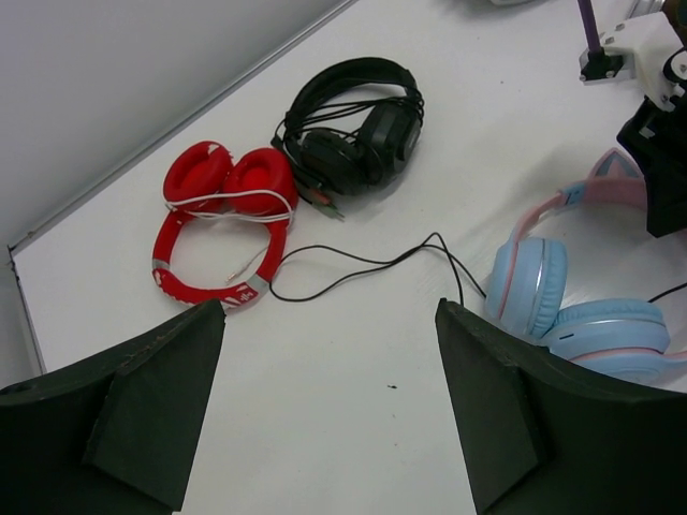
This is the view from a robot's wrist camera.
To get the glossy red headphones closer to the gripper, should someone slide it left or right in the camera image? right
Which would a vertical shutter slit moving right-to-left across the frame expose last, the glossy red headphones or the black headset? the glossy red headphones
